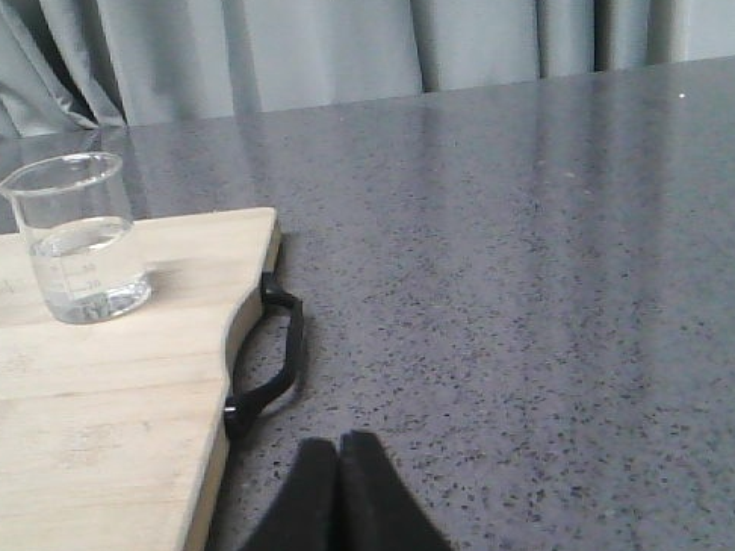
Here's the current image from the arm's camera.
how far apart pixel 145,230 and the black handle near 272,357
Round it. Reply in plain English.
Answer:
Measured point to point, pixel 145,230 and the black handle near 272,357 are 14 cm apart.
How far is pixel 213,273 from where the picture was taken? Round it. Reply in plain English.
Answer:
Pixel 213,273 appears at a camera distance of 35 cm.
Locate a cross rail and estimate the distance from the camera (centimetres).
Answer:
I can't answer that: there isn't a cross rail in the photo.
